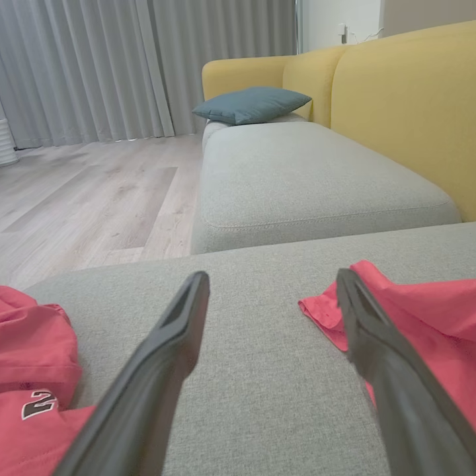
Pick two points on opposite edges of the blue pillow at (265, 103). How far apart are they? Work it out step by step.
Real span: about 66.1 cm
Edge pixels: (192, 110), (311, 100)
Apparent span = sqrt((311 - 192)^2 + (110 - 100)^2) = 119 px
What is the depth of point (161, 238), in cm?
134.2
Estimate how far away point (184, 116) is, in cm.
350.5
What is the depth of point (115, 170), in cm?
234.3
